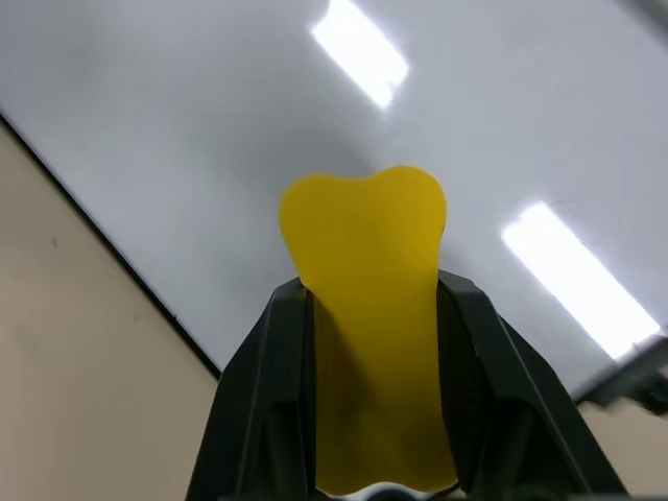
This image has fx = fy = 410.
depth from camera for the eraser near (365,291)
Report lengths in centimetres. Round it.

about 9 centimeters

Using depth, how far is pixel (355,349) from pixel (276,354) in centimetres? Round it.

about 2 centimeters

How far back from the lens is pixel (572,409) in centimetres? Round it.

about 6 centimeters

